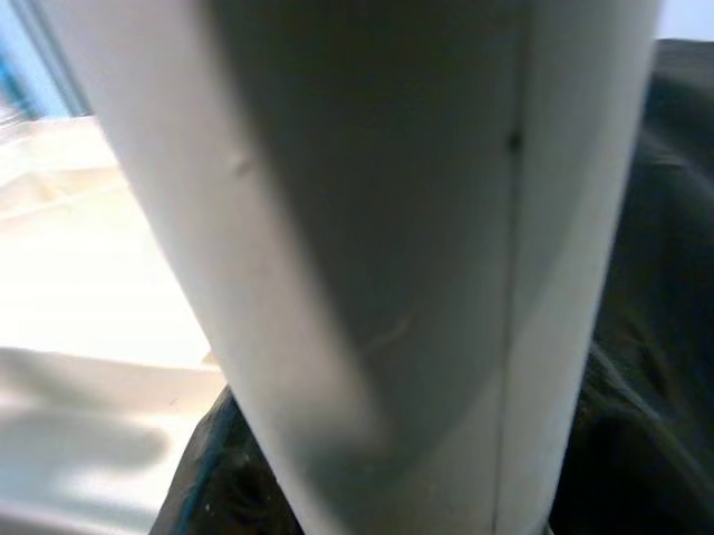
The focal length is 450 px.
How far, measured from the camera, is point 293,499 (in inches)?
2.51

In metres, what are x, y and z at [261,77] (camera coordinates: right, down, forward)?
(-0.009, -0.017, 0.041)

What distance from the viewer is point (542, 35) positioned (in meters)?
0.045

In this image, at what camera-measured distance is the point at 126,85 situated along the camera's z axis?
48 mm

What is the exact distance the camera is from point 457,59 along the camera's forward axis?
0.136 ft

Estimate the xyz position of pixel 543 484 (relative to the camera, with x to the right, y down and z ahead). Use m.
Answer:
(0.025, 0.030, 0.060)

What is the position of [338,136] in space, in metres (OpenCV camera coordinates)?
(-0.002, -0.012, 0.042)

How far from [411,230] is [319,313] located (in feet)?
0.046

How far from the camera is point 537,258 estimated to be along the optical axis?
0.185ft

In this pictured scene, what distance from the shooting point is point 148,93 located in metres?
0.047

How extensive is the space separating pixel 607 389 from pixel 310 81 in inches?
2.23

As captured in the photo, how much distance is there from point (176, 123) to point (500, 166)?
0.034m

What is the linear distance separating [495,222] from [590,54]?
3.1 cm

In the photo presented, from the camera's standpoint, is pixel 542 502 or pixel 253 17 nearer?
pixel 253 17

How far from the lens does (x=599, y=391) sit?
63 millimetres

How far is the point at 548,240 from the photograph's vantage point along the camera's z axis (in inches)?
2.39

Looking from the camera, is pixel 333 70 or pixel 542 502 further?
pixel 542 502

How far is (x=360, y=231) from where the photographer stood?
0.151 feet
